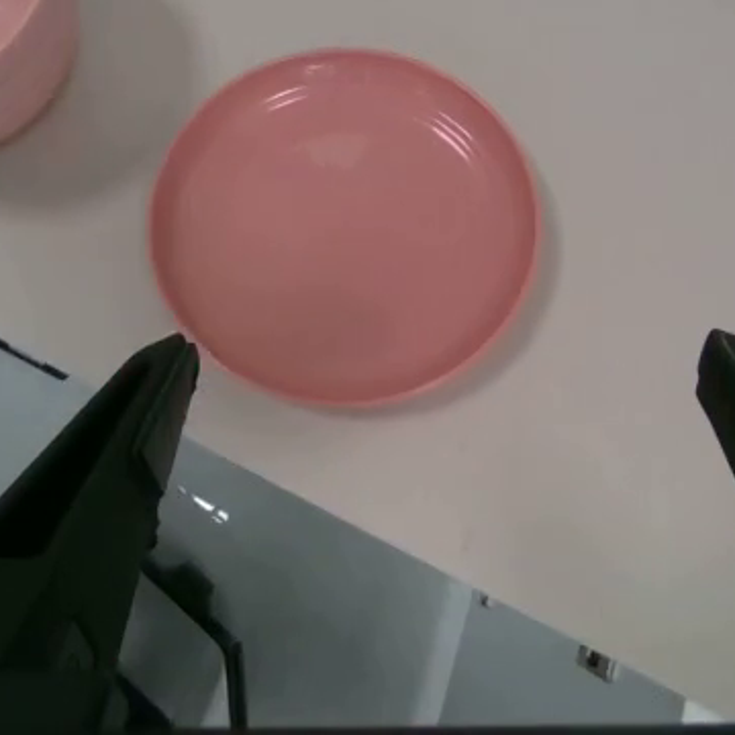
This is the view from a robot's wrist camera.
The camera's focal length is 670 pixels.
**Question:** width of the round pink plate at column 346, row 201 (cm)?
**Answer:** ~16.9cm

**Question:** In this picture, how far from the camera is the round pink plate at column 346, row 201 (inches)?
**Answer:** ~12.3in

